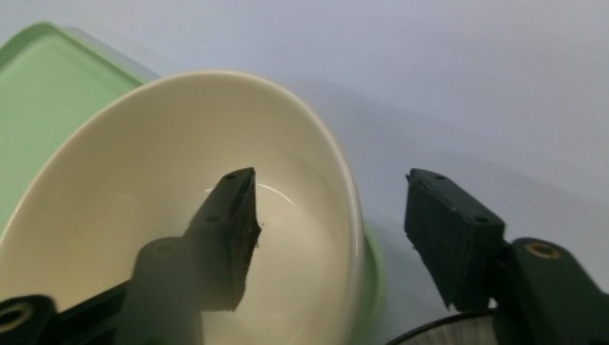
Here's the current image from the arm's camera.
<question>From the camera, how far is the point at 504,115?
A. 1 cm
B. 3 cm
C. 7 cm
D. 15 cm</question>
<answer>D</answer>
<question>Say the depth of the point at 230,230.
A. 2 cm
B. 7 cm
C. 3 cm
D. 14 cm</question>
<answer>B</answer>
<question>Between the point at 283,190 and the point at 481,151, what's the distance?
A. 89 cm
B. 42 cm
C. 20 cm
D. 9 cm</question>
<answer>D</answer>
